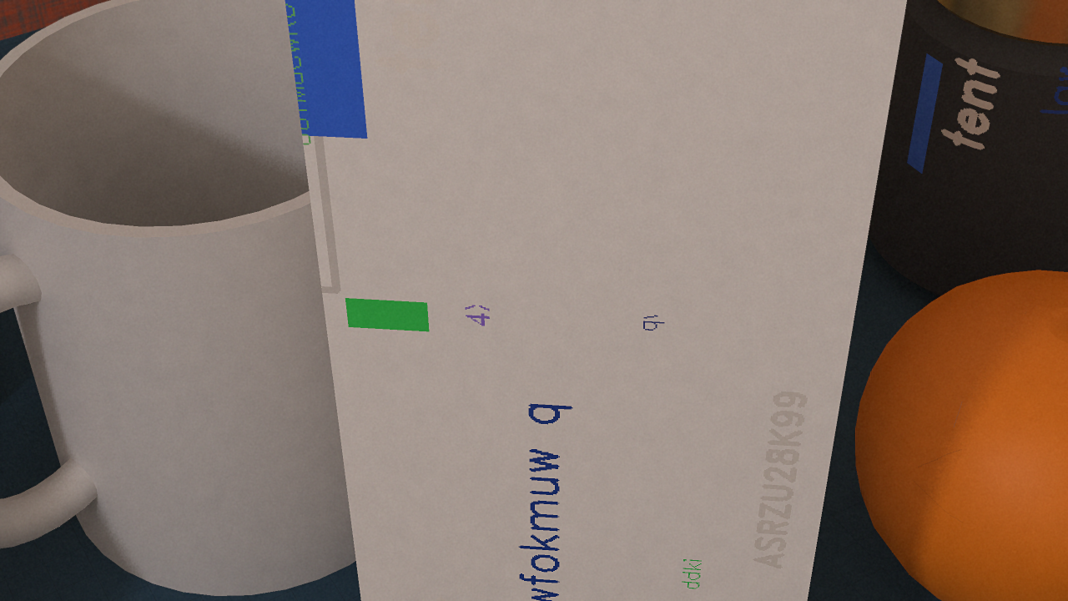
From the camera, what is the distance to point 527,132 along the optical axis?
0.210 metres

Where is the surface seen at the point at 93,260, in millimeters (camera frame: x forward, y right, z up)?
(289, -78, 7)

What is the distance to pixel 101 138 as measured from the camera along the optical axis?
0.356 m

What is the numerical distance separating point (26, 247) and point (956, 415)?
0.176 metres

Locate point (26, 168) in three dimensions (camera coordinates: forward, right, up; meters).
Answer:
(0.336, -0.105, 0.027)

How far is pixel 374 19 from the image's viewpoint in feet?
0.658

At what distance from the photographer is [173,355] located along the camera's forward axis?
30.2 cm

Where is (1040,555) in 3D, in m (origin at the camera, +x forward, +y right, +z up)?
(0.302, 0.094, -0.047)

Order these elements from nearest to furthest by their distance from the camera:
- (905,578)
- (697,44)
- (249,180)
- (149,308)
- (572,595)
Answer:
1. (697,44)
2. (572,595)
3. (149,308)
4. (905,578)
5. (249,180)

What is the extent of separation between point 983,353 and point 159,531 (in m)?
0.170

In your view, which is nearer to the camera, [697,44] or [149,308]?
[697,44]

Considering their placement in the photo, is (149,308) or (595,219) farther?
(149,308)

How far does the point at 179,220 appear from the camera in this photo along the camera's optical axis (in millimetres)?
381

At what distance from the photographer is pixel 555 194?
21.6cm

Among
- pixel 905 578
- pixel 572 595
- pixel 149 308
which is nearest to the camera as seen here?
pixel 572 595

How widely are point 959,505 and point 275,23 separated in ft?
0.565

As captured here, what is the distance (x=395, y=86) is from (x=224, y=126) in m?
0.170

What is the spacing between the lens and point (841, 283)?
222 millimetres

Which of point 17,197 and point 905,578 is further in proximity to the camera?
point 905,578

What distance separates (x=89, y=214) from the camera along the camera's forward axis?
0.362 meters

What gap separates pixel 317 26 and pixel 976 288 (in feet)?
0.572

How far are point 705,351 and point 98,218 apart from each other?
18.2 cm

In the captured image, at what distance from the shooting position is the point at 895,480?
1.043 ft
